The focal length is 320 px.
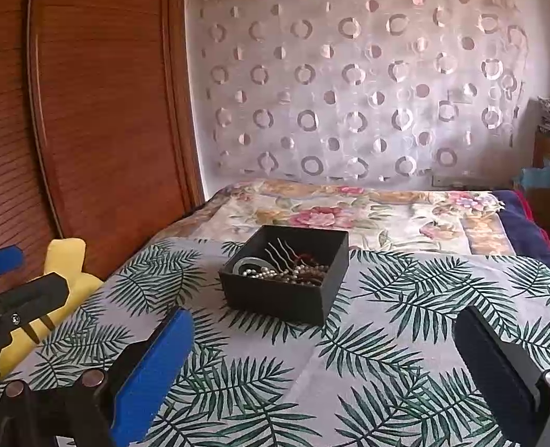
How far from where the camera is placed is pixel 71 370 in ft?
1.023

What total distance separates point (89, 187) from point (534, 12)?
2.632 meters

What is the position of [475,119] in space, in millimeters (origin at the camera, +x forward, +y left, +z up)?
(1716, -1276, 683)

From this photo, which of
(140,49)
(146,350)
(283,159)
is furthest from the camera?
(283,159)

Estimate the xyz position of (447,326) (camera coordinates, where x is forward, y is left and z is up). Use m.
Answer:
(0.306, -0.186, -0.116)

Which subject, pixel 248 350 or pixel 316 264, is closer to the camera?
pixel 248 350

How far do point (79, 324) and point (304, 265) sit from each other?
347 mm

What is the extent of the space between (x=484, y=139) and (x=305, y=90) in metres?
1.254

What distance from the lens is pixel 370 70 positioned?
1848 mm

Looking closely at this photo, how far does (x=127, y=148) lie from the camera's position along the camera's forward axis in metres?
1.142

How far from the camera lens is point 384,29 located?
1.701 meters

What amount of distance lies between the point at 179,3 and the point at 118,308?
2.288 m

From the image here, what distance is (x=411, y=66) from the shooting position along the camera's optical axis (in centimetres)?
174.6

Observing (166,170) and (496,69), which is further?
(496,69)

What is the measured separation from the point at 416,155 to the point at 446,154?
0.683 ft

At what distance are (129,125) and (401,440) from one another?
127.3 centimetres

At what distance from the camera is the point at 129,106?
1.115 metres

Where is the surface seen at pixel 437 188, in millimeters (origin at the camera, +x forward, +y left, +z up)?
(2016, -1108, 241)

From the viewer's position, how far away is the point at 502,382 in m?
0.060

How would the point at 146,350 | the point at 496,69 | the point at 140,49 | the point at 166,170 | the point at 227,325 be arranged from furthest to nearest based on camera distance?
the point at 496,69 > the point at 166,170 > the point at 140,49 > the point at 227,325 > the point at 146,350

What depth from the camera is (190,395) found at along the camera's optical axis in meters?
0.280

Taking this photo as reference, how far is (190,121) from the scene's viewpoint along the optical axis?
7.651ft

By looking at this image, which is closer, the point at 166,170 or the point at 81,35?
the point at 81,35
